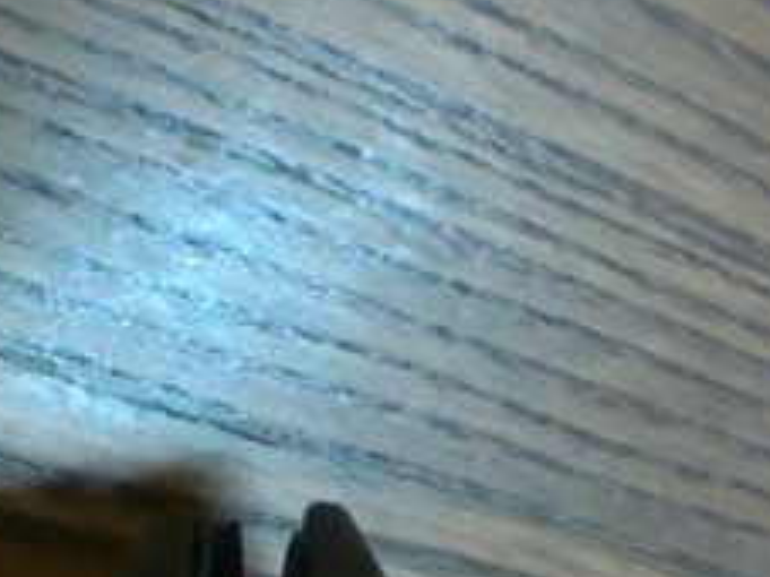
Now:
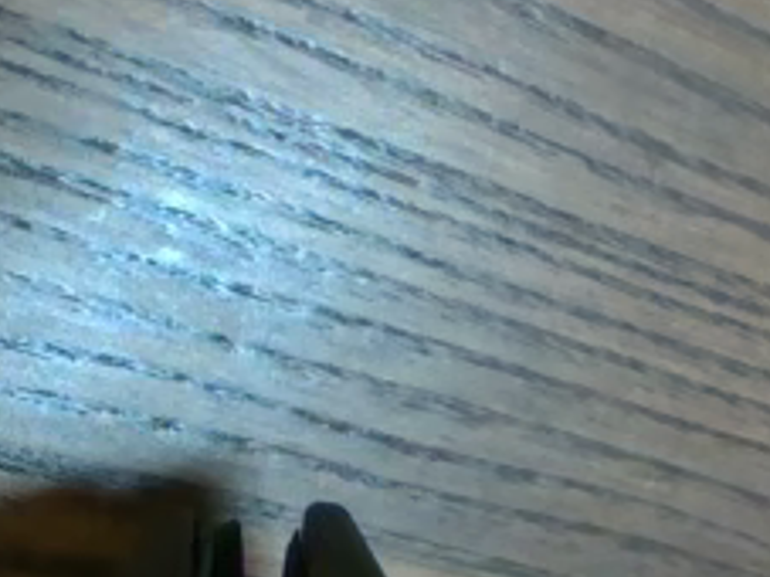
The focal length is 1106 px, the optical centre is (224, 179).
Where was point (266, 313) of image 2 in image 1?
[484, 312]
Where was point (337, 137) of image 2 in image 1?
[550, 153]
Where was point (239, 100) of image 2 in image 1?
[467, 114]
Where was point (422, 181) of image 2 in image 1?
[621, 197]
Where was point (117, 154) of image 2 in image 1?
[362, 158]
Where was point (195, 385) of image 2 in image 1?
[420, 374]
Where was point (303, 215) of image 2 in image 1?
[518, 223]
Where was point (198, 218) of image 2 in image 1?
[429, 221]
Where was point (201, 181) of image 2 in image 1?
[433, 187]
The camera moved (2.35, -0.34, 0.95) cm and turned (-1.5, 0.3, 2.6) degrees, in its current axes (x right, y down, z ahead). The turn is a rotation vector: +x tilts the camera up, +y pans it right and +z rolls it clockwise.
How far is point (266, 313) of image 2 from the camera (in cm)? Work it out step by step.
Same point in image 1: (484, 312)
Lens distortion: small
Without the rotation = (484, 312) rotated by (1.5, -0.3, -2.6) degrees = (482, 271)
Disparity in x = 482 - 266 = 216 px
Pixels from centre = 482 - 224 = 258 px
Depth = (focal length * move right - pixels from centre * move ahead) / disparity = (1106 * 2.35 - 258 * 0.95) / 216 = (2599.1 - 245.1) / 216 = 2354 / 216 = 10.9 cm
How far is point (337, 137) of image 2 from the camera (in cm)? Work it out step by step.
Same point in image 1: (550, 153)
Lens distortion: small
Without the rotation = (550, 153) rotated by (1.5, -0.3, -2.6) degrees = (542, 109)
Disparity in x = 542 - 337 = 205 px
Pixels from centre = 542 - 224 = 318 px
Depth = (focal length * move right - pixels from centre * move ahead) / disparity = (1106 * 2.35 - 318 * 0.95) / 205 = (2599.1 - 302.1) / 205 = 2297 / 205 = 11.2 cm
